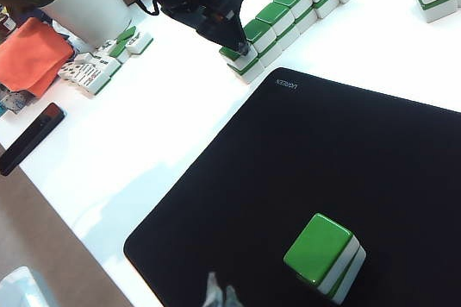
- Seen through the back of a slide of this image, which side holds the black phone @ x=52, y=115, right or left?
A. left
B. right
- B.
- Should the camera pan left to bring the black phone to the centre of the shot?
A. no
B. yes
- B.
